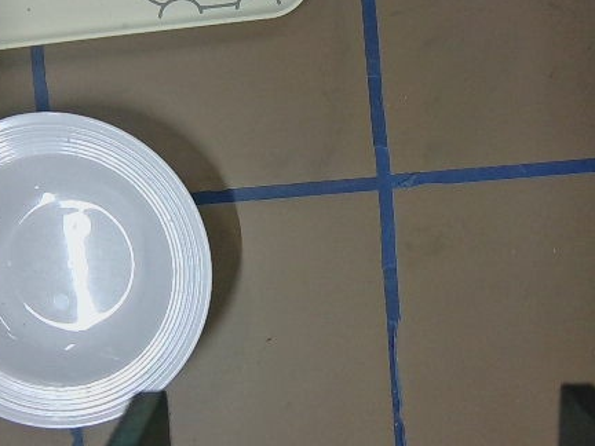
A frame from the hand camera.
(1) Estimate how much forward motion is left before the fingertips come level with the plate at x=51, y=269.
Solution: 31.4cm.
(2) How far do I need to slide sideways to line up with the plate?
Solution: Left 20.8cm.
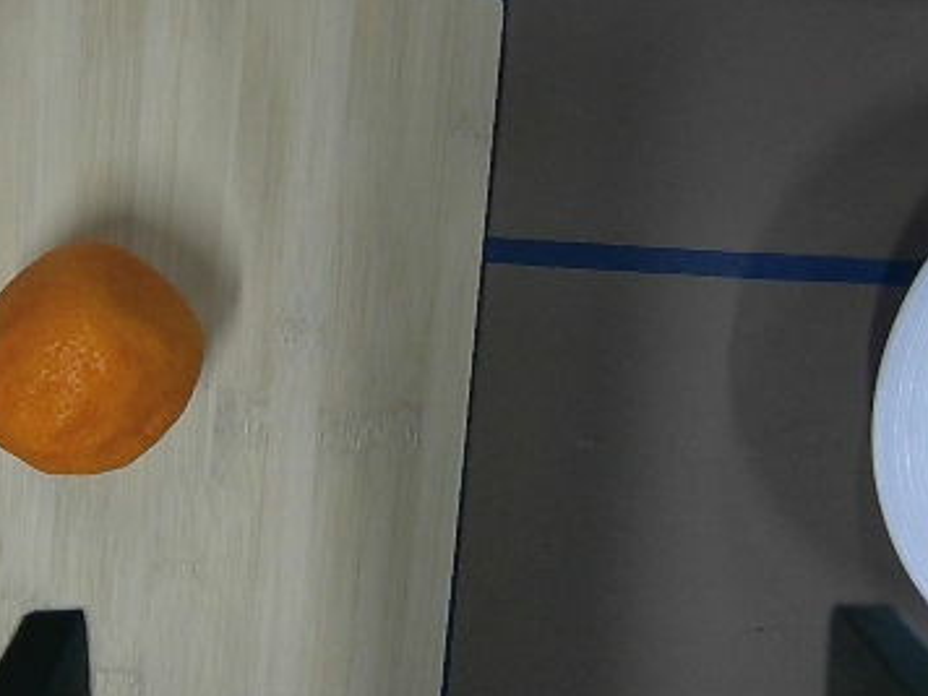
(3) Estimate how much forward motion is left before the fingertips come level with the orange.
Solution: 21.9cm.
(4) How far do I need to slide sideways to line up with the orange?
Solution: Left 9.9cm.
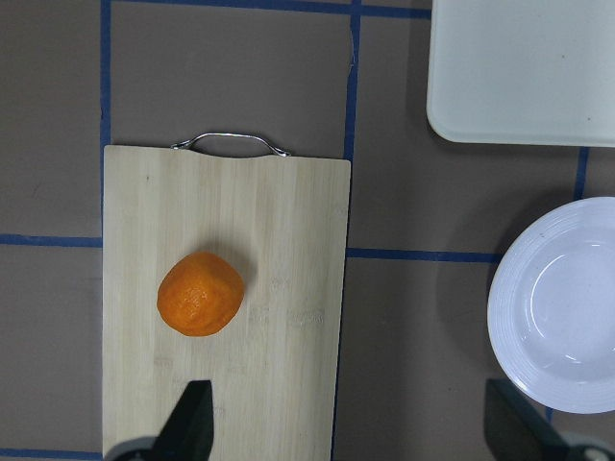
(5) Estimate how much forward motion is left before the fingertips come level with the orange.
Solution: 22.6cm.
(6) How far do I need to slide sideways to line up with the orange?
Solution: Left 11.0cm.
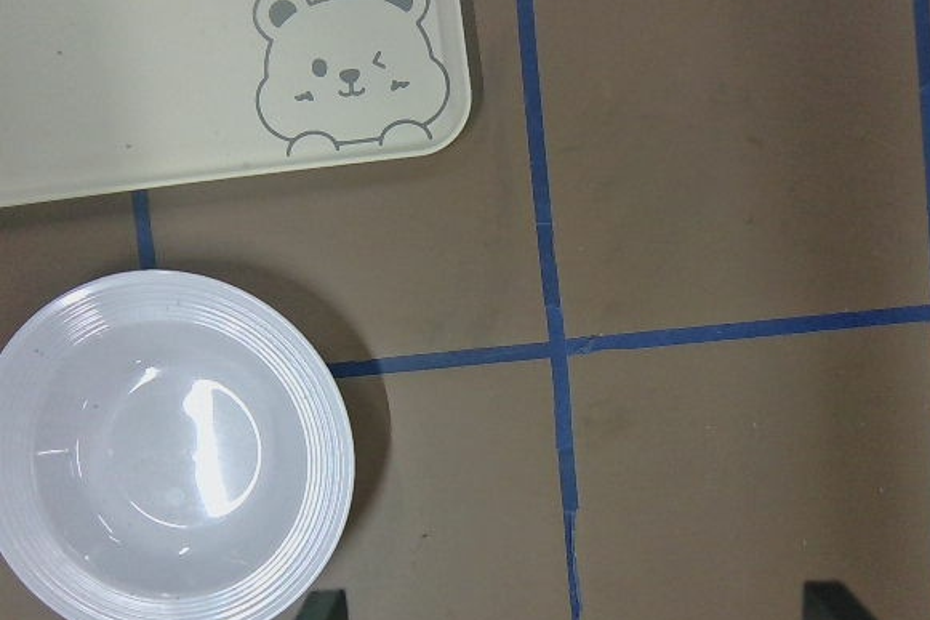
(7) Estimate how much forward motion is left before the fingertips come level with the white round plate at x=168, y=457.
Solution: 29.9cm.
(8) How far do I need to slide sideways to line up with the white round plate?
Solution: Left 22.9cm.
